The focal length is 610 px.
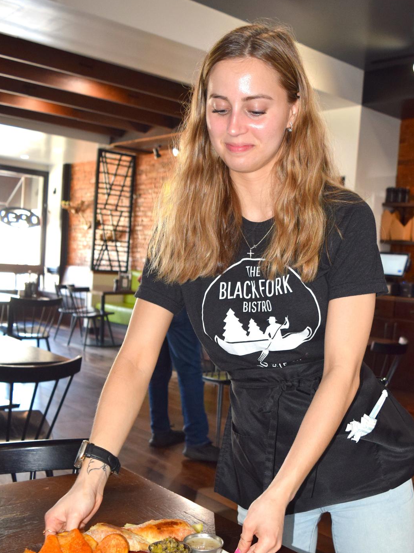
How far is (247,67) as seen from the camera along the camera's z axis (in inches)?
44.7

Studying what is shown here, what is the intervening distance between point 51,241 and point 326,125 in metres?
11.3

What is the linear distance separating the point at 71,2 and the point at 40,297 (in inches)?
180

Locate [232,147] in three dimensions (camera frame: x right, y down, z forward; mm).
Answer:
(48, -244, 1158)

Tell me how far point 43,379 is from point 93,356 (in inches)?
211

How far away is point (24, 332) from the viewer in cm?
687

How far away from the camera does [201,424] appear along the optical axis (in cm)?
387

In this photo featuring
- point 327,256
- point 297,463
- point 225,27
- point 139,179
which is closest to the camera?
point 297,463

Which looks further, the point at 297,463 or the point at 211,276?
the point at 211,276

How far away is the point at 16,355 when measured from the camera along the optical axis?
120 inches

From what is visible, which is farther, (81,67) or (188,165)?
(81,67)

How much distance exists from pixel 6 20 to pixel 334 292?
434 cm

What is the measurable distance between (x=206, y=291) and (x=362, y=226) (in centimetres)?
33

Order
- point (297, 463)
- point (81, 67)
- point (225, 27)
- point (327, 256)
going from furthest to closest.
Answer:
point (81, 67), point (225, 27), point (327, 256), point (297, 463)

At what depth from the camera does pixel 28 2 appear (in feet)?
13.9

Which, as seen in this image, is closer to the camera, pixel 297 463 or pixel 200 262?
pixel 297 463

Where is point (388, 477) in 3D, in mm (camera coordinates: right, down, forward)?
(347, 384, 1147)

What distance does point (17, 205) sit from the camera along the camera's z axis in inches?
474

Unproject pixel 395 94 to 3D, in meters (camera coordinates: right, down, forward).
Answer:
(1.90, -1.84, 6.15)

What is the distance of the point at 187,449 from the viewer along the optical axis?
3888mm

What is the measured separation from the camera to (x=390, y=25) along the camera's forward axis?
5155mm

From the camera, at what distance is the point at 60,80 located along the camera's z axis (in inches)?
265

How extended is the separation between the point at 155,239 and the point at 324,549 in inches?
81.2
